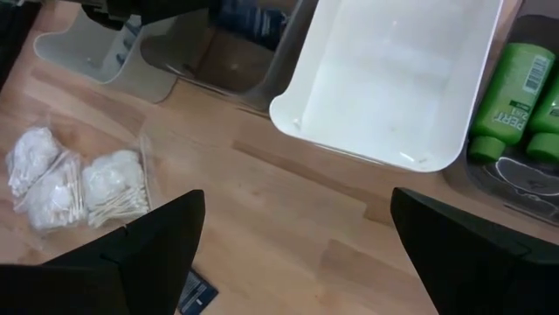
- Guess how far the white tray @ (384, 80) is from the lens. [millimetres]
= 285
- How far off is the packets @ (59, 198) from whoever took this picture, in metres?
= 0.347
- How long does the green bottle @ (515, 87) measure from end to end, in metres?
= 0.102
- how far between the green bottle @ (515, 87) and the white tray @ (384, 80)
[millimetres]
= 105
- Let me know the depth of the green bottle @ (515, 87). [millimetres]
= 227
